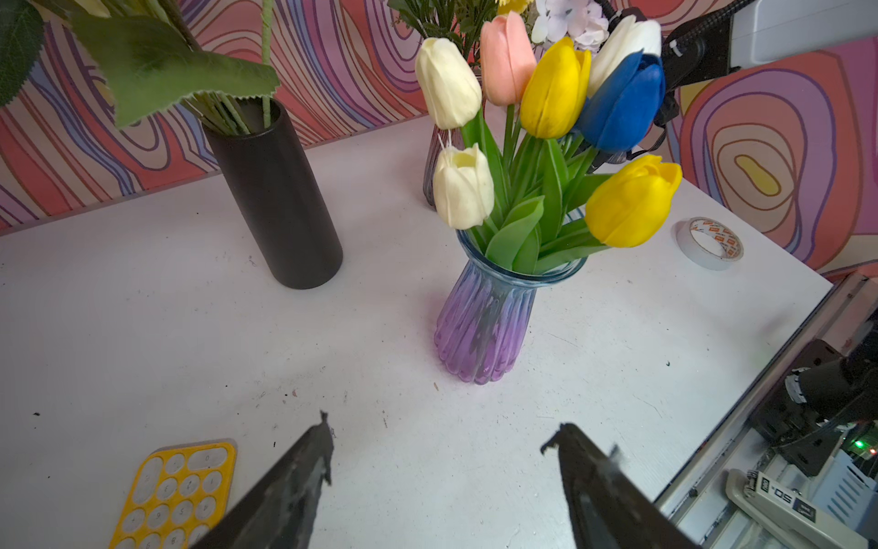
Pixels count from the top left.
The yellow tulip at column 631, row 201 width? 1.2 inches
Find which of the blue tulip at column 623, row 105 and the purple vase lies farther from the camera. The purple vase
